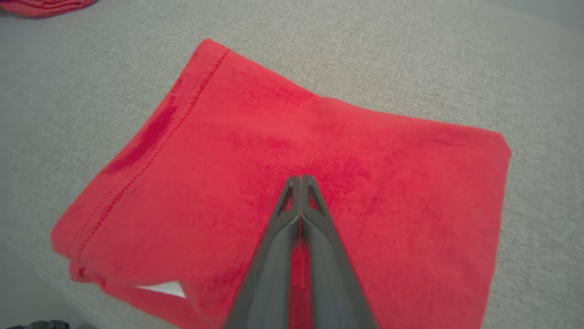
What distance separates pixel <136, 65> from the camera? A rough figure will do.
Answer: Close to 201 millimetres.
What distance separates pixel <40, 158> from the camera? A rough figure will do.
Answer: Close to 173 millimetres.
What distance separates pixel <336, 80> from the camera? A rough figure will do.
Answer: Close to 185 millimetres.
What distance separates pixel <71, 23> from the camera? A rough figure will do.
Answer: Close to 237 millimetres.
